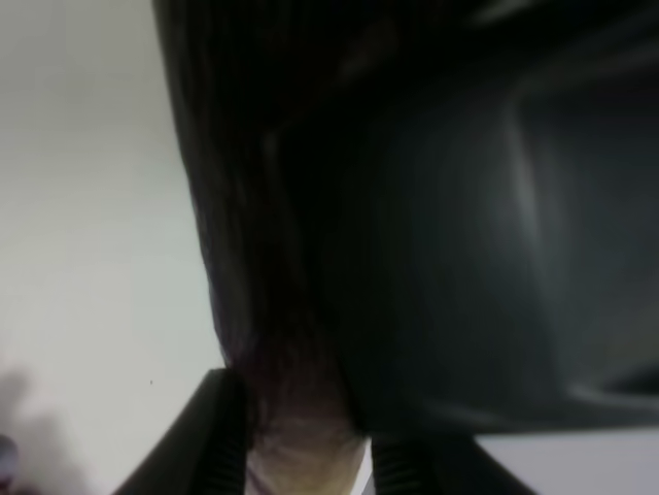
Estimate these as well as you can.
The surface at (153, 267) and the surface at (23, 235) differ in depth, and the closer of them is the surface at (23, 235).
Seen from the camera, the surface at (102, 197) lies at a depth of 0.314 m.
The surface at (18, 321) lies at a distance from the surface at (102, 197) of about 0.070 m.
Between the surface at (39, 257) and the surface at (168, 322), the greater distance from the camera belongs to the surface at (168, 322).
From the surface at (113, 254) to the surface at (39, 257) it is 0.038 m.
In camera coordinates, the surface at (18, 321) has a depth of 0.291 m.
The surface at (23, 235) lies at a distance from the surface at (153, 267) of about 0.075 m.
